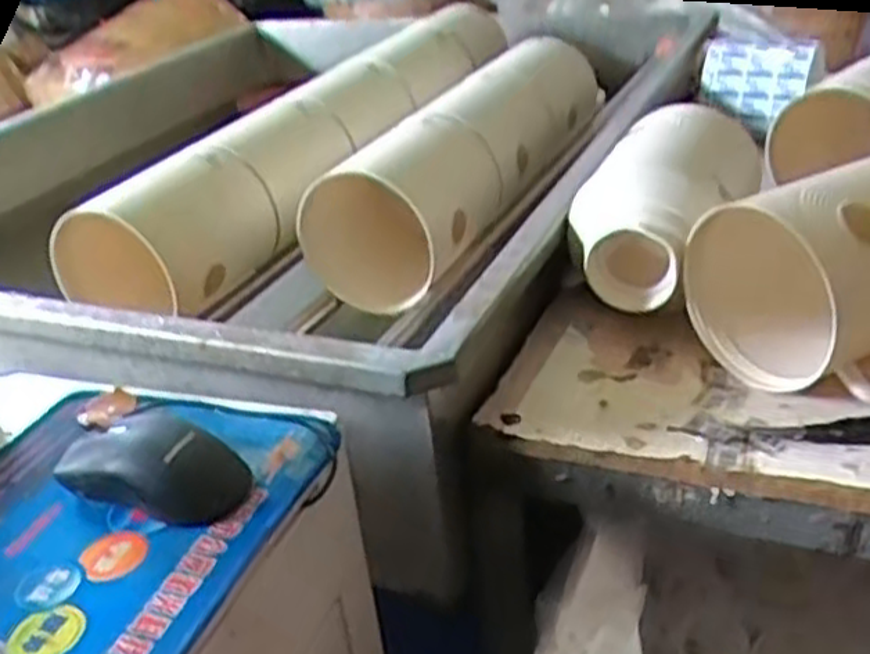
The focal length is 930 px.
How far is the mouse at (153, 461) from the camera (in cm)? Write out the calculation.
Edge pixels: (73, 441), (247, 499)
Physical size: about 10.3 cm
Size in pixels = sqrt((247 - 73)^2 + (499 - 441)^2) = 183 px
Distance from the camera = focal length * physical size / size in pixels = 930 * 10.3 / 183 = 52.3 cm
